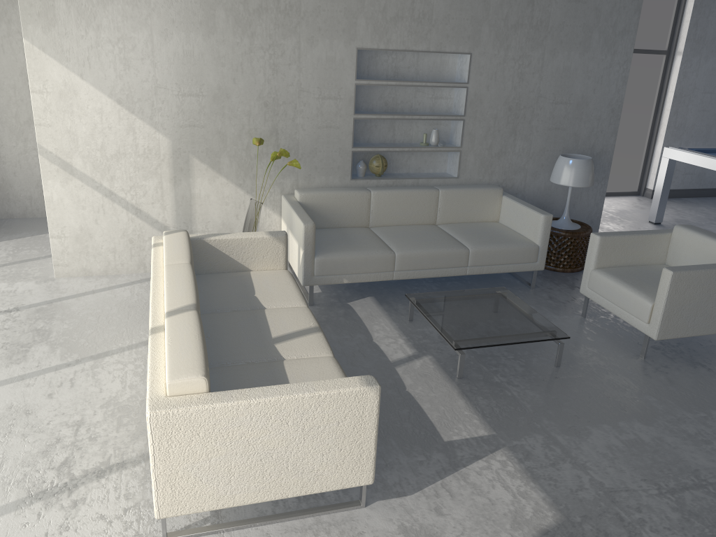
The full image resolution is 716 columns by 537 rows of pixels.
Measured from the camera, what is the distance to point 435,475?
105 inches

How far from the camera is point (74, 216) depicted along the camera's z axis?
4400 millimetres

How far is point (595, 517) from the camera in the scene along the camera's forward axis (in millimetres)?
2484

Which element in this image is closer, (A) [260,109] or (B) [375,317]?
(B) [375,317]

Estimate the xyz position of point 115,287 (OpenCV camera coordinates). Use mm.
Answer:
(-1729, 132, 4413)

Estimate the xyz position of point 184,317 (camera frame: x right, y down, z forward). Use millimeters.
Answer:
(-702, 197, 2515)

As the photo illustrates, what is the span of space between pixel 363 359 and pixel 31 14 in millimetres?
2999

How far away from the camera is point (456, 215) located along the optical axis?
5.01 metres

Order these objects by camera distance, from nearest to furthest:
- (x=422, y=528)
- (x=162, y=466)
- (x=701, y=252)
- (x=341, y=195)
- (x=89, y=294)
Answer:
1. (x=162, y=466)
2. (x=422, y=528)
3. (x=701, y=252)
4. (x=89, y=294)
5. (x=341, y=195)

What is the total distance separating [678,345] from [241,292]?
9.10ft

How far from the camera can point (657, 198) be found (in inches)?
261

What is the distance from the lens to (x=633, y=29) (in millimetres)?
5141

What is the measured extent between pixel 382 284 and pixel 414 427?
5.97 ft

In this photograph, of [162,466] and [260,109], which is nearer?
[162,466]

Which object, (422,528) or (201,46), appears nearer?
(422,528)

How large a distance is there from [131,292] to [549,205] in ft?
11.7

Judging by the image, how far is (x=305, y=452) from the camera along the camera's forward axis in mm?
2227

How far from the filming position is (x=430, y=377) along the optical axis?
3.44 meters

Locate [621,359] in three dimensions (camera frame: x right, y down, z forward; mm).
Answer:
(1598, 552, 3754)

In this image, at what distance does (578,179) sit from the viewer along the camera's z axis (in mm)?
4920

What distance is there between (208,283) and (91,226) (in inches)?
56.2

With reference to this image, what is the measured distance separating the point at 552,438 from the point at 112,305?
2.86m

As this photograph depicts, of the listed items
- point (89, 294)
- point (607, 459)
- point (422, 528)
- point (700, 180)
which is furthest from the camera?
point (700, 180)
